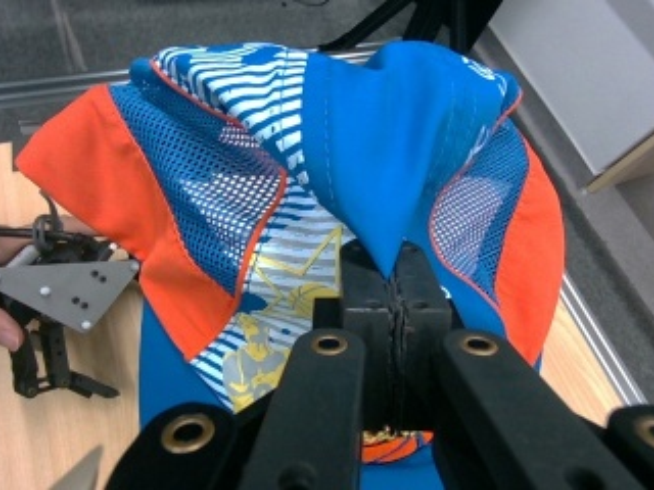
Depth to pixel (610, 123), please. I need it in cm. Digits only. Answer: 132.2
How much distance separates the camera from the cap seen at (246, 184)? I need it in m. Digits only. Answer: 0.128
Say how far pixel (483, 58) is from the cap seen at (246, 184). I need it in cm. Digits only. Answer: 179.2
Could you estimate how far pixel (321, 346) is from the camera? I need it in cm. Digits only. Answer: 7.2
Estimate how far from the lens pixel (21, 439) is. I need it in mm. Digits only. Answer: 360
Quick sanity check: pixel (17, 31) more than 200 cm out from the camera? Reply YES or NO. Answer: NO
